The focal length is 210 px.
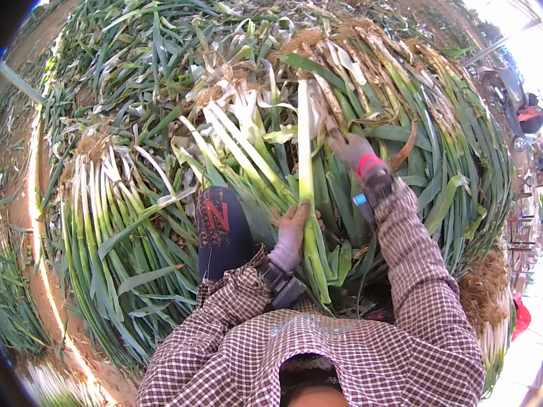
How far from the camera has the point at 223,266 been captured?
1.183ft

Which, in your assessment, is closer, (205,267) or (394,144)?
(205,267)

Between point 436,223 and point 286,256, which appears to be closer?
point 286,256

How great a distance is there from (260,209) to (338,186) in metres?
0.218

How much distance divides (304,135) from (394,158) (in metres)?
0.246

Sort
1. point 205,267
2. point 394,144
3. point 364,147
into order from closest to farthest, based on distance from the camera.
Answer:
point 205,267 → point 364,147 → point 394,144

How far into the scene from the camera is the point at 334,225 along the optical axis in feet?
1.888

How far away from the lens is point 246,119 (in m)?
0.641

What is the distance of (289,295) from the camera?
1.183 ft

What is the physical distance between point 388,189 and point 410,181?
0.156m

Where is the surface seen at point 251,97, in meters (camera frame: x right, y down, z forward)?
(-0.077, -0.377, 0.677)

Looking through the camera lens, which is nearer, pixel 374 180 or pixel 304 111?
pixel 374 180

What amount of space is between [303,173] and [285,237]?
0.147 metres

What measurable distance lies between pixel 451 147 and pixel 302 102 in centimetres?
46.2

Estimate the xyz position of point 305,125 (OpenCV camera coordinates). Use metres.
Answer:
(0.080, -0.190, 0.480)

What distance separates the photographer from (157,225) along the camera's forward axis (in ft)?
2.419

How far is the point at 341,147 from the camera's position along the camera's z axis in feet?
1.350

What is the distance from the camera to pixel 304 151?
0.454m

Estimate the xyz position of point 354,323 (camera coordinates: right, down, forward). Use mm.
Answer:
(133, 199, 283)

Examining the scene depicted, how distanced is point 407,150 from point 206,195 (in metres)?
0.476

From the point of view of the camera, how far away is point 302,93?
1.698 feet

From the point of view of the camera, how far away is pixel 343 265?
1.512ft

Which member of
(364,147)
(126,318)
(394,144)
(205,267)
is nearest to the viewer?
(205,267)
